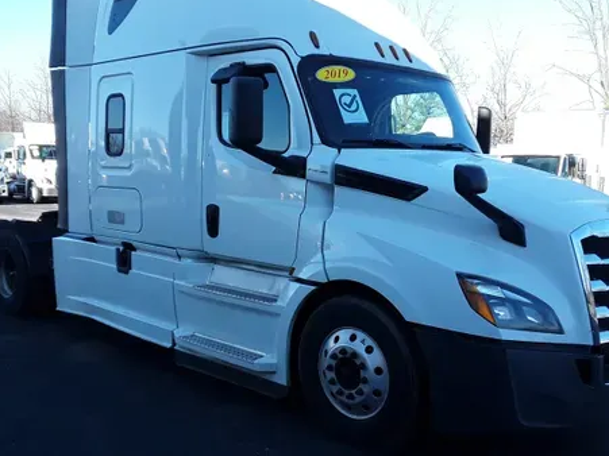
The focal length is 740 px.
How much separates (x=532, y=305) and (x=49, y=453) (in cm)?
294

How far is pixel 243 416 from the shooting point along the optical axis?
517 cm

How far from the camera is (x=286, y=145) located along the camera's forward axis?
4939 millimetres

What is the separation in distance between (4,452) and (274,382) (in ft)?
5.76

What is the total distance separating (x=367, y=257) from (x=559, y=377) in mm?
1240

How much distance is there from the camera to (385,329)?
436 cm

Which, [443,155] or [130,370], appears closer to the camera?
[443,155]

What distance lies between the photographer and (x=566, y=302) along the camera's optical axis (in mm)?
3992

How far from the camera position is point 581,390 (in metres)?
3.99

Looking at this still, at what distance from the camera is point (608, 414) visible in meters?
4.21

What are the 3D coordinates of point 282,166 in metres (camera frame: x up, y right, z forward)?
(0.41, -0.14, 4.90)

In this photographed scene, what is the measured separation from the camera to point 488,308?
13.0 feet

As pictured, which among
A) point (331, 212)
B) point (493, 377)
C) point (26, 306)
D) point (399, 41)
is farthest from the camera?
point (26, 306)

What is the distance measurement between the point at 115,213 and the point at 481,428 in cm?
379

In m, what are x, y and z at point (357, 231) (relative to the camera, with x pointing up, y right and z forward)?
(-0.02, 0.32, 4.50)

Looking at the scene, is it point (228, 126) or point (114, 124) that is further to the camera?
point (114, 124)

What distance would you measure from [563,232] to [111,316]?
13.2 ft

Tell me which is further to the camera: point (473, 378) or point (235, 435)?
point (235, 435)

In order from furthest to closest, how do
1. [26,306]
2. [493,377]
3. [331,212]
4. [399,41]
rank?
[26,306] → [399,41] → [331,212] → [493,377]

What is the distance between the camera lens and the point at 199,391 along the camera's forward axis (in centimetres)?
567

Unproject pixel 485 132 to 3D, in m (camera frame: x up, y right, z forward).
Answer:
(0.83, 1.58, 6.49)

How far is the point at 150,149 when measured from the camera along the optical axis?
6049 millimetres

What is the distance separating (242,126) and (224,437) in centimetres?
202
